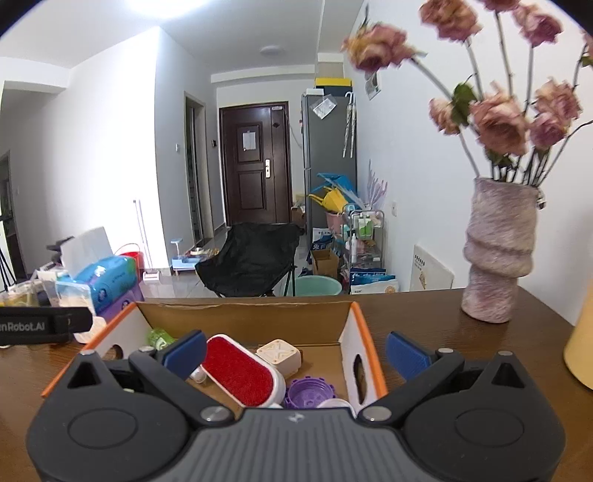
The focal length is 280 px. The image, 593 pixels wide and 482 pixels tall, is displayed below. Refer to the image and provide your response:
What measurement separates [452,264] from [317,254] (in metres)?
1.452

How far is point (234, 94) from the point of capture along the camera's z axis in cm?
385.9

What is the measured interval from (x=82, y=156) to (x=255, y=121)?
2812mm

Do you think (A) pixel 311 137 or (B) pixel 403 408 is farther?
(A) pixel 311 137

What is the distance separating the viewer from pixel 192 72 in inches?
112.06

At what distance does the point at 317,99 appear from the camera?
8.167 feet

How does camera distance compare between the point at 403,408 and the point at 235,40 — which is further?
the point at 235,40

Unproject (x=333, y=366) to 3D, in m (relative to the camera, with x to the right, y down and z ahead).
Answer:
(0.045, 0.127, 0.339)

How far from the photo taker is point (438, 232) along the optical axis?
3.677ft

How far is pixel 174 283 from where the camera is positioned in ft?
8.238

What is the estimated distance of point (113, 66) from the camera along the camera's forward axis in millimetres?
1824

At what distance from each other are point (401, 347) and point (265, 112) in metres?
4.726

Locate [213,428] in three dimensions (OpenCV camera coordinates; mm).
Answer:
(-18, 35, 50)

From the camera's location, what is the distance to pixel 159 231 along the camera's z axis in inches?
98.90

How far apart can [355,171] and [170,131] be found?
6.816 ft

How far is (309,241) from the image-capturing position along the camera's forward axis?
2993mm

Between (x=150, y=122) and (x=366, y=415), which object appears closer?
(x=366, y=415)

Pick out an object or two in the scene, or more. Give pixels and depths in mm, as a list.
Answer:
- orange-edged box [361,334]: 293 mm
- purple lid [310,393]: 272 mm
- vase [497,252]: 348 mm
- beige cube [279,356]: 312 mm
